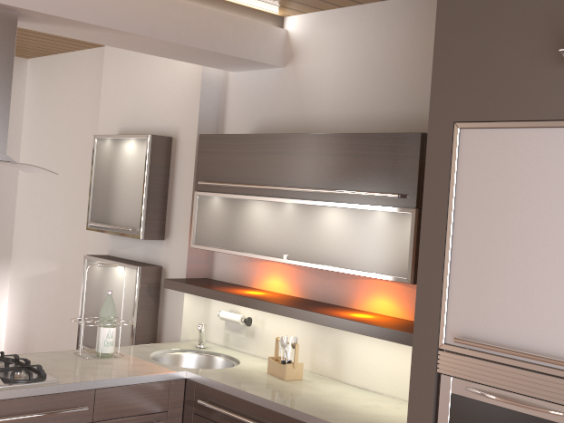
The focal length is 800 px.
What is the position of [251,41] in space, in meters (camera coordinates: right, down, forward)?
(-0.15, -0.86, 4.03)

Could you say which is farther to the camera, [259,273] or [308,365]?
[259,273]

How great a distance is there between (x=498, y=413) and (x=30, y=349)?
4.28 m

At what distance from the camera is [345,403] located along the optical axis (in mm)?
3454

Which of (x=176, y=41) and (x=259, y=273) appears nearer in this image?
(x=176, y=41)

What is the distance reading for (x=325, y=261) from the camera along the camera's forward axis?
3529 mm

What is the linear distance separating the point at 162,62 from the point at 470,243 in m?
2.60

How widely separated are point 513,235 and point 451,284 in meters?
0.28

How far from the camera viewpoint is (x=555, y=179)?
251 centimetres

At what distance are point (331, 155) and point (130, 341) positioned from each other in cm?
178

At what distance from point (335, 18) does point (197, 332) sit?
6.23 ft

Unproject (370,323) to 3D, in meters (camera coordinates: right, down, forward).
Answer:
(0.36, 0.46, 3.38)

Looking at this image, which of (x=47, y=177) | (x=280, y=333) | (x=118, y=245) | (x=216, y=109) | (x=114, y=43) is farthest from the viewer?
(x=47, y=177)

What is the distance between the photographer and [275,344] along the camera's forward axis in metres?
4.16

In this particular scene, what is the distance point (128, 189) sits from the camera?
463 cm

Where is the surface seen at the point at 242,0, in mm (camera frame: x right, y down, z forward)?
(-193, -1038, 3903)

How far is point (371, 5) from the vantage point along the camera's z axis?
12.5 ft

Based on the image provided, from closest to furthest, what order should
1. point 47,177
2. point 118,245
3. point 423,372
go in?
1. point 423,372
2. point 118,245
3. point 47,177

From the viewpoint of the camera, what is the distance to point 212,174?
409cm

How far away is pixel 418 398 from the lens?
2.82 m

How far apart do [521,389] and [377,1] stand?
1.97 meters

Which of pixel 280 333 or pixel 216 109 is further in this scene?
pixel 216 109

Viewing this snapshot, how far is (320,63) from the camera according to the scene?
4018 millimetres
